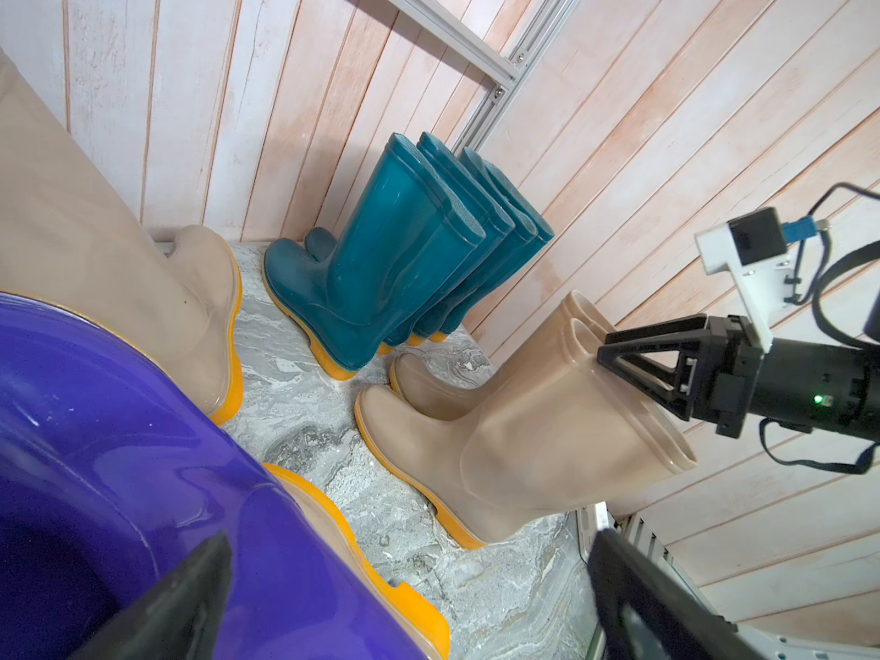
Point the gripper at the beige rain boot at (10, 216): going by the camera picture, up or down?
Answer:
up
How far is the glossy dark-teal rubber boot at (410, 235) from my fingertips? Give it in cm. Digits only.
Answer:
35.4
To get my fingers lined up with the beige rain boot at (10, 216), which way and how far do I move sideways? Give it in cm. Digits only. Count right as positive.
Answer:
-19.9
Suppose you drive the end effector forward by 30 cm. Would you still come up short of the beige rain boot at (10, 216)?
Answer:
No.
